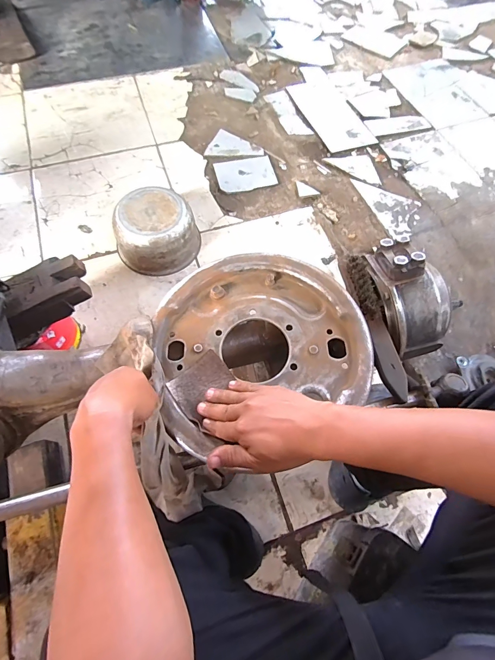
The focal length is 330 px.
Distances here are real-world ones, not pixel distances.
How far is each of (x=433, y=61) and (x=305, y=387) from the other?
167.6 cm

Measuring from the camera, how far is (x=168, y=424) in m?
0.406

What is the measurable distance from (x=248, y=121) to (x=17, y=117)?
79.3 cm

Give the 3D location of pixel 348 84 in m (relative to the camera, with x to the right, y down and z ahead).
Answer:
(0.395, -0.957, 1.286)

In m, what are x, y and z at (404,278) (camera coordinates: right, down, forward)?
(0.222, -0.073, 0.469)

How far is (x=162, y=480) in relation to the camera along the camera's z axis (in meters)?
0.383

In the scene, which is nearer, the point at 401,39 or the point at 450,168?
the point at 450,168

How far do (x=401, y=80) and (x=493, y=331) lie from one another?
3.609ft

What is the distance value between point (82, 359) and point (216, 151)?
2.995ft

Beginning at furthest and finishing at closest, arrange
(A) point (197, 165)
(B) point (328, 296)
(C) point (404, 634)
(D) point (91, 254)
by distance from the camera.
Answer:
(A) point (197, 165) → (D) point (91, 254) → (B) point (328, 296) → (C) point (404, 634)

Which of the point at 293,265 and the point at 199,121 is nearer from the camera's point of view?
the point at 293,265

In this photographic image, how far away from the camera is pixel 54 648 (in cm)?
20.2

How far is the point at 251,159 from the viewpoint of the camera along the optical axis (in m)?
1.097

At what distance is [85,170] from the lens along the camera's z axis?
40.95 inches

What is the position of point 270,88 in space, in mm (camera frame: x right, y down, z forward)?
(86, -925, 1265)

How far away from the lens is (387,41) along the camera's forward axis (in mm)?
1427

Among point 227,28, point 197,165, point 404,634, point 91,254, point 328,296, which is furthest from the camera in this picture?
point 227,28

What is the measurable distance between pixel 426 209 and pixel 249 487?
0.970 m

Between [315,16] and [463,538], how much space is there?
199.2 centimetres

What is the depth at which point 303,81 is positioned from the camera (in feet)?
4.217

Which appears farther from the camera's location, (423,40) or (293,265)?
(423,40)

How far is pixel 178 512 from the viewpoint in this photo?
548mm

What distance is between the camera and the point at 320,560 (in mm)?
622
